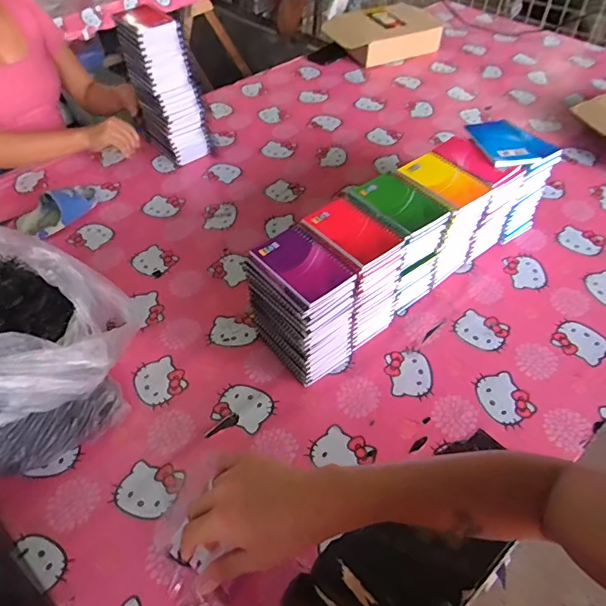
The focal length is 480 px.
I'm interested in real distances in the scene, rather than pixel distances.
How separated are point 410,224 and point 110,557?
59.7 cm

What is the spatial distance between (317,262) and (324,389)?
21.7cm

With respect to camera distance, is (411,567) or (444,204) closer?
(411,567)

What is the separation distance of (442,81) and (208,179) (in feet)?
2.679

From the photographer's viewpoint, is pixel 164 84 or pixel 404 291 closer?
pixel 404 291

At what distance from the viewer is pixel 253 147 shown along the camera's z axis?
3.998 ft

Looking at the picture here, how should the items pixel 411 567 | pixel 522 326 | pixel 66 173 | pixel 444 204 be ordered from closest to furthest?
pixel 411 567, pixel 444 204, pixel 522 326, pixel 66 173

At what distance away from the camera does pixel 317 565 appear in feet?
1.909

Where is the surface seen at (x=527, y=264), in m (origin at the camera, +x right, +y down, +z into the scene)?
(0.441, -0.076, 0.944)

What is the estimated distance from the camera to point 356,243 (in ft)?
2.256

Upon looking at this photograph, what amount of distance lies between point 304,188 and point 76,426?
0.674 metres

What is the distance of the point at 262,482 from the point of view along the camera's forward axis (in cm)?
40.1

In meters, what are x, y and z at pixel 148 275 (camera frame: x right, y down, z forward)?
(-0.295, -0.053, 0.914)

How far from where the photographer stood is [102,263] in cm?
92.4

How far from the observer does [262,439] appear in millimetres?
692

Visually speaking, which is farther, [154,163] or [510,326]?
[154,163]

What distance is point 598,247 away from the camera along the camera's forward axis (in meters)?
0.979

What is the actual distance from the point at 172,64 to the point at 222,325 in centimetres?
58.9

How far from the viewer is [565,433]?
2.270 ft

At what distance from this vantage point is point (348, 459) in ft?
2.200

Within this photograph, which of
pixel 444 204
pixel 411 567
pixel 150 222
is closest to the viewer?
pixel 411 567

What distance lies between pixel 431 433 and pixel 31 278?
645 mm

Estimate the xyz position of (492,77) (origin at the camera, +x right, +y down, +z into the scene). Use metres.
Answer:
(0.616, -0.729, 1.555)
